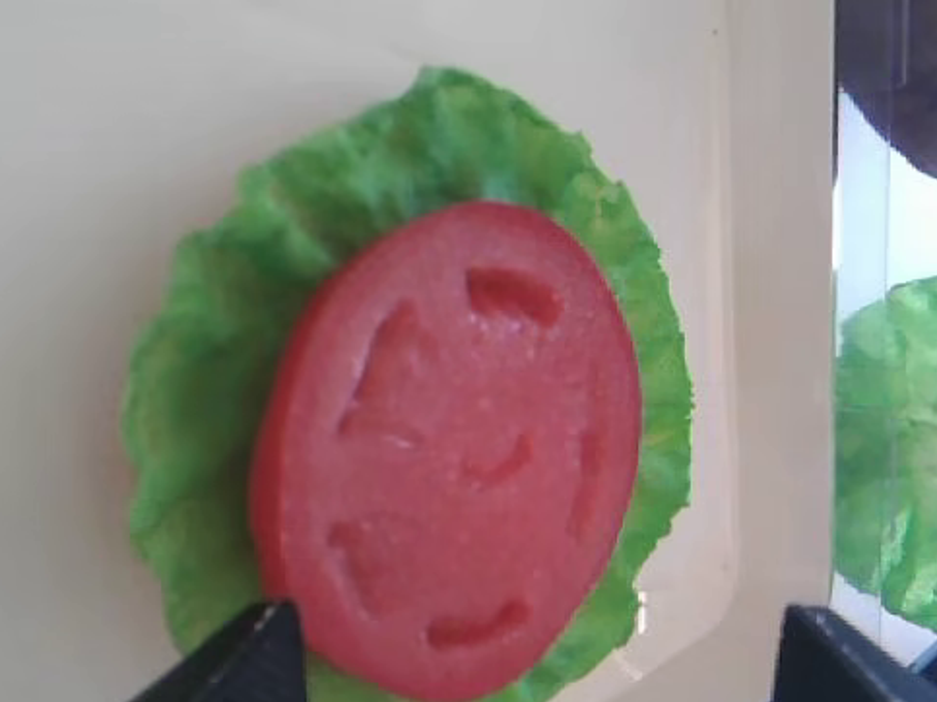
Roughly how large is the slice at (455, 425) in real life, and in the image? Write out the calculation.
Real size ≈ 8.0 cm
Edge pixels: (371, 680), (528, 209)
Size in pixels = sqrt((528 - 371)^2 + (680 - 209)^2) = 496 px
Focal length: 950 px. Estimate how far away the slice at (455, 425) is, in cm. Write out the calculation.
Depth = focal length * real size / size in pixels = 950 * 8.0 / 496 = 15.3 cm
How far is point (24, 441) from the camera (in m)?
0.138
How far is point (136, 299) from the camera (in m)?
0.146
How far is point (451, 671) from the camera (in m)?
0.157
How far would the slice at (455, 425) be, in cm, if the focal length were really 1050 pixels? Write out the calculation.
Depth = focal length * real size / size in pixels = 1050 * 8.0 / 496 = 16.9 cm
